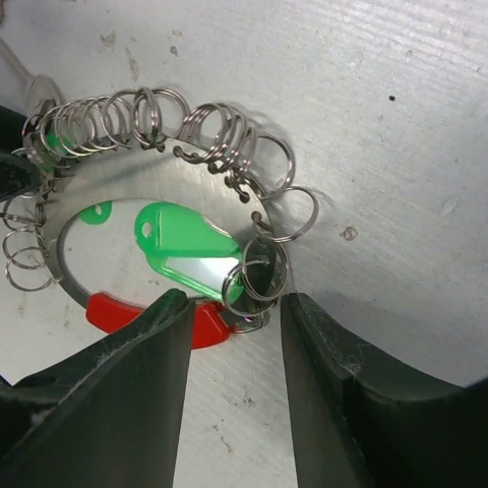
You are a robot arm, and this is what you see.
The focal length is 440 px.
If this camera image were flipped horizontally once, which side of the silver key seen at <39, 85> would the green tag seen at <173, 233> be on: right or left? Left.
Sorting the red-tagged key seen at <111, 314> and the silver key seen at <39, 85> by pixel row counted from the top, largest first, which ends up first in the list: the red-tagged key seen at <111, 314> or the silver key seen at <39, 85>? The red-tagged key.
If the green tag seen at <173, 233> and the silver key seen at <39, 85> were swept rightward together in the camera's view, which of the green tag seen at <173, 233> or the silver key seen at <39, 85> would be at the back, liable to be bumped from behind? The silver key.
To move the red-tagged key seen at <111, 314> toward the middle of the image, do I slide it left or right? Right.
